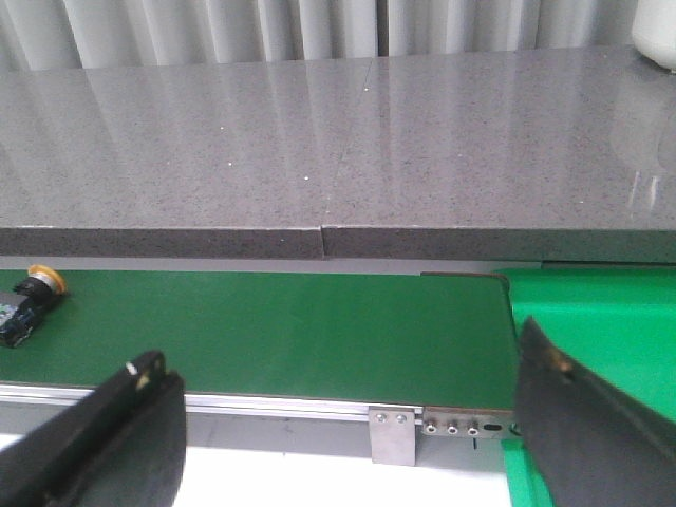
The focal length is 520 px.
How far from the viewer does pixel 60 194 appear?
0.64m

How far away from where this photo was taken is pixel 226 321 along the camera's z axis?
464mm

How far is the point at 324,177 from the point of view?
625 millimetres

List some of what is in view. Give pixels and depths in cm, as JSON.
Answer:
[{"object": "green bin", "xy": [602, 317], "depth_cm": 52.5}]

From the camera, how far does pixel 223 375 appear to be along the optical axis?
41.3 cm

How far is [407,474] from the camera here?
40.8 centimetres

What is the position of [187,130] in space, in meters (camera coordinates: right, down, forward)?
(-0.222, -0.168, 0.789)

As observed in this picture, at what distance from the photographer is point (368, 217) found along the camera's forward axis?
0.54 metres

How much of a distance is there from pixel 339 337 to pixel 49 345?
25.5 centimetres

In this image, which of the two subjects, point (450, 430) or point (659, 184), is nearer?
point (450, 430)

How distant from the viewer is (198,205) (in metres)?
0.59

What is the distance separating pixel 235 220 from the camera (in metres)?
0.56

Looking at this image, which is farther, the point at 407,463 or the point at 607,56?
the point at 607,56

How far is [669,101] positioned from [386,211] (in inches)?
18.83

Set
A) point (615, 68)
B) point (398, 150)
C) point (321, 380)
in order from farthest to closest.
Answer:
point (615, 68), point (398, 150), point (321, 380)

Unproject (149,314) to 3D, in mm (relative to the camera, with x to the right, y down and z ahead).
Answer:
(-170, 67, 480)

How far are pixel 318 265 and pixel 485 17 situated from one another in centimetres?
70.7

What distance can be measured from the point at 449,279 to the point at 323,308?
0.12m
